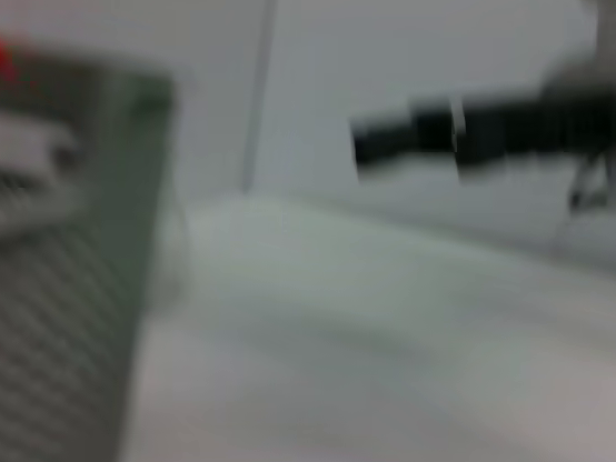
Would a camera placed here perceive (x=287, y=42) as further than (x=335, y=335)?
Yes

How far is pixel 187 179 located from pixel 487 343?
0.396 m

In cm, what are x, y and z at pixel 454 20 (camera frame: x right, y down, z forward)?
(16.0, -23.2, 75.5)

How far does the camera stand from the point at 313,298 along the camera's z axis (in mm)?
541

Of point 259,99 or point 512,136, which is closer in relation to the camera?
point 512,136

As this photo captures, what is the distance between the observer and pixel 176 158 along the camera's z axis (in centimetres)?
72.5

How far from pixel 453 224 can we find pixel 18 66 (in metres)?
0.596

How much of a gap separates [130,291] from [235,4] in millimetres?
573

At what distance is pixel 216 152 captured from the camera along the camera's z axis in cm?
80.1

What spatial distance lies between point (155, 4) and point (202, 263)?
0.814ft

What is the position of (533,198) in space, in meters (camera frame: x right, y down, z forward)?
(0.257, -0.037, 0.779)

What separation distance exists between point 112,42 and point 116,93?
42.0 cm

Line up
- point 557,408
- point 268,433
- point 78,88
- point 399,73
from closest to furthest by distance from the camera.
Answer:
point 78,88, point 268,433, point 557,408, point 399,73

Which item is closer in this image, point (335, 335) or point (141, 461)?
point (141, 461)

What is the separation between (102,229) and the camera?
0.744 feet

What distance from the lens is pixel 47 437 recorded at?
0.743ft

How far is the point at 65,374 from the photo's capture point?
228 mm

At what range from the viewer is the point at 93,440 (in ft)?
0.849

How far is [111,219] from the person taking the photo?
0.231 metres

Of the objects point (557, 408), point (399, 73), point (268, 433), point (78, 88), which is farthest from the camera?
point (399, 73)

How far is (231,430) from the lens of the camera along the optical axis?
0.356m

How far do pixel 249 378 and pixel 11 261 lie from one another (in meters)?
0.238

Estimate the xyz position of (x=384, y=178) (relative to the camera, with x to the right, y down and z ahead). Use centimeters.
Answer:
(9.3, -6.4, 82.6)
